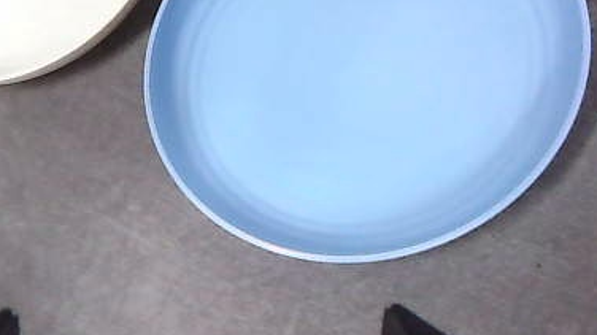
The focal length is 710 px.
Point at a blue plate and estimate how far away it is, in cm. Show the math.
Location: (369, 59)
Edge pixels: (146, 62), (588, 62)
Size in pixels = 588 - 146 = 442 px
Physical size ~ 19.6 cm
Depth = focal length * physical size / size in pixels = 710 * 19.6 / 442 = 31.5 cm
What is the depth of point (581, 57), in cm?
29.3
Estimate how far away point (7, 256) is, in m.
0.379
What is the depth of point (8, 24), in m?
0.421
